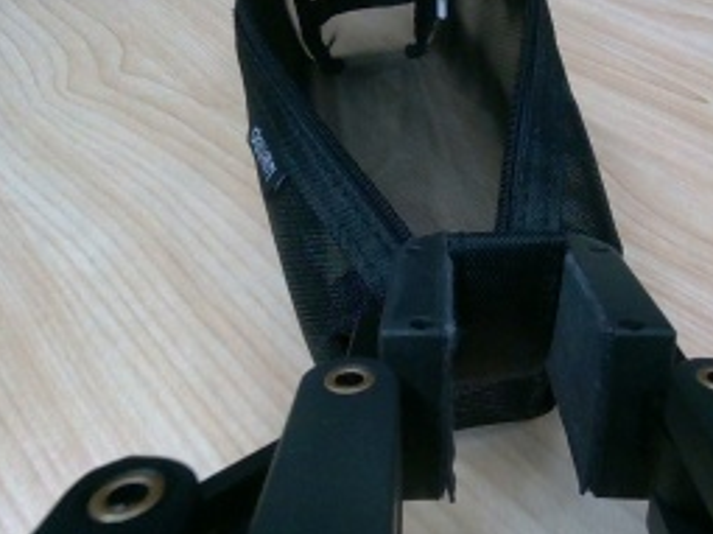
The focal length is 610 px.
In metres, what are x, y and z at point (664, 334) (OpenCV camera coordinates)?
(0.037, 0.008, 0.069)

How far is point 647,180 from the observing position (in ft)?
0.70

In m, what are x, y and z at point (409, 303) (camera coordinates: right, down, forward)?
(0.007, 0.005, 0.081)

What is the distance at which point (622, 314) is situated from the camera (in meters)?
0.07

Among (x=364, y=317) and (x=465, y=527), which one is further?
(x=465, y=527)

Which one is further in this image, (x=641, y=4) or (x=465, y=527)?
(x=641, y=4)

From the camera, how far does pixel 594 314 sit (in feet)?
0.25

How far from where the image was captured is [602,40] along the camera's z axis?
0.28 meters

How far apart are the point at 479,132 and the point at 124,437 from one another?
6.15 inches

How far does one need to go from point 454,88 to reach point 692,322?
134 mm

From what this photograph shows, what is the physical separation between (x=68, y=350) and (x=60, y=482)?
0.141ft

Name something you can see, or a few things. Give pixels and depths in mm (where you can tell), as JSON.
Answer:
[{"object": "black mesh pouch", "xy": [409, 135]}, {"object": "worktop", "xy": [60, 272], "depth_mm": 223}]

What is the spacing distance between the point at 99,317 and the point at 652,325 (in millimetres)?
180

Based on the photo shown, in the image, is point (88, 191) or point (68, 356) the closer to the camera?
point (68, 356)

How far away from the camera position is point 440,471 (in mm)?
78

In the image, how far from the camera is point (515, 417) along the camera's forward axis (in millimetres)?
157

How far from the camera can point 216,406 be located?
179 mm

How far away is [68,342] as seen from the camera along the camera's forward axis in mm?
202
